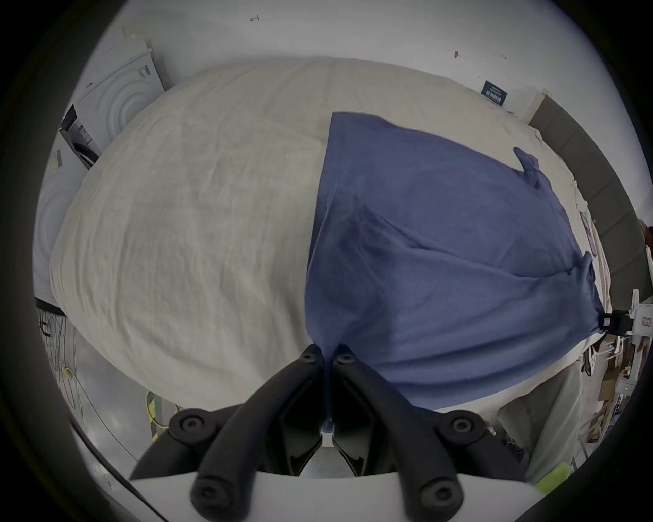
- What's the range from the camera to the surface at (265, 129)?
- 23.7 centimeters
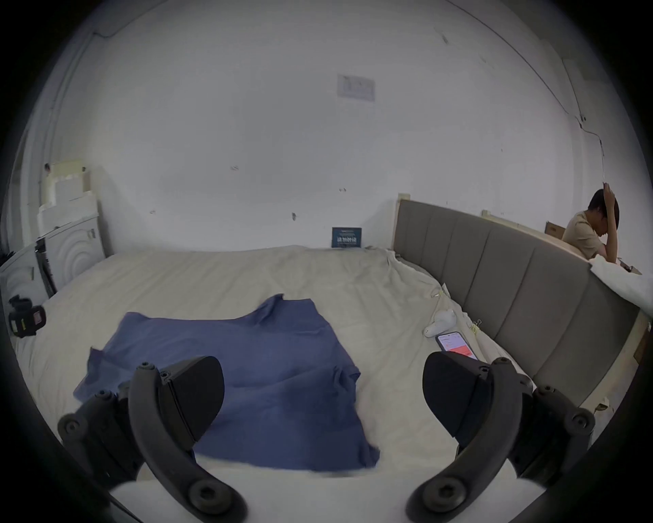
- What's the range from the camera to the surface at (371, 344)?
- 42.4 centimeters
